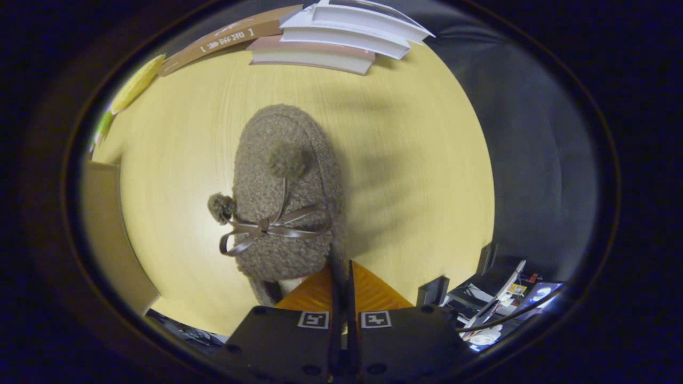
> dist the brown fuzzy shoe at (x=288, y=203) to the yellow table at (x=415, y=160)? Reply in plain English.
Straight-line distance, the brown fuzzy shoe at (x=288, y=203) to the yellow table at (x=415, y=160): 17.9 cm.
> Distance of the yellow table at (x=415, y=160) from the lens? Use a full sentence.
The distance from the camera to the yellow table at (x=415, y=160) is 20.7 cm.
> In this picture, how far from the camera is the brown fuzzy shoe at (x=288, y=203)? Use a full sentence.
From where the picture was taken, the brown fuzzy shoe at (x=288, y=203) is about 8.8 cm away.
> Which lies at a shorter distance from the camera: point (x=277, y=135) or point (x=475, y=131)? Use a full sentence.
Comparing point (x=277, y=135) with point (x=475, y=131), the nearer to the camera is point (x=277, y=135).
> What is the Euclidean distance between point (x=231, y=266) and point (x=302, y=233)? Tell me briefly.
The Euclidean distance from point (x=231, y=266) to point (x=302, y=233) measures 14.0 cm.
